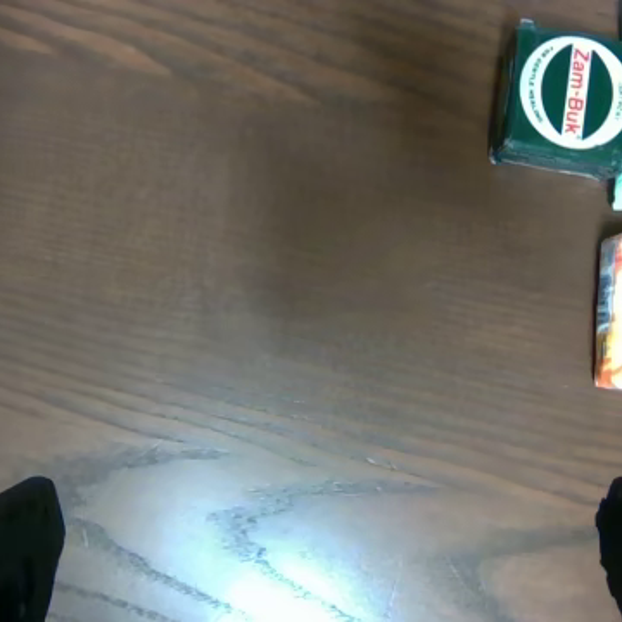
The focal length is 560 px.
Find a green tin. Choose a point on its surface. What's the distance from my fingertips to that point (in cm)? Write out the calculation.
Where the fingertips would meet: pixel (321, 511), depth ≈ 9.5 cm
Green tin: pixel (565, 109), depth ≈ 26.4 cm
Ahead = object depth - fingertip depth = 26.4 - 9.5 = 16.9 cm
Right of the fingertips ≈ 11.4 cm
Down from the fingertips ≈ -13.0 cm
Straight-line distance = √(ahead² + right² + down²) = √(16.9² + 11.4² + (-13.0)²) = 24.2 cm
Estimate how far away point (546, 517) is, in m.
0.277
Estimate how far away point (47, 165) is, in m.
0.284
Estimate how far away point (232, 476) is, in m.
0.275
